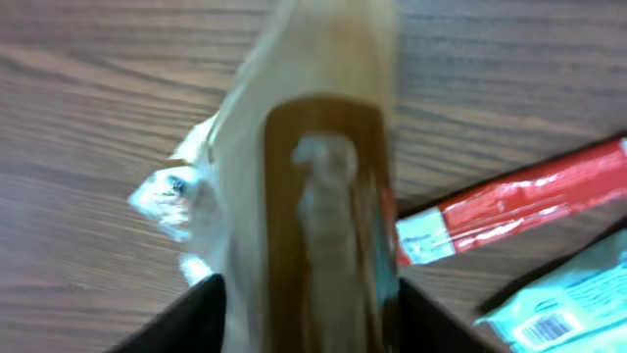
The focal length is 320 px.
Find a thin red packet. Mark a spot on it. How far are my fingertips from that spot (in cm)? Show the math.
Where the fingertips would meet: at (310, 292), depth ≈ 9.5 cm
Thin red packet: at (560, 187), depth ≈ 14.9 cm
Forward = object depth - fingertip depth = 14.9 - 9.5 = 5.4 cm
Right of the fingertips ≈ 11.9 cm
Down from the fingertips ≈ -2.9 cm
Total distance = √(forward² + right² + down²) = √(5.4² + 11.9² + (-2.9)²) = 13.4 cm
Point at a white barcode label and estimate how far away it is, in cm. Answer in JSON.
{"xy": [547, 328], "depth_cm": 17.1}
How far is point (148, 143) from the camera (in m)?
0.18
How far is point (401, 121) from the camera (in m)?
0.16
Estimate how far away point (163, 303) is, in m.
0.22
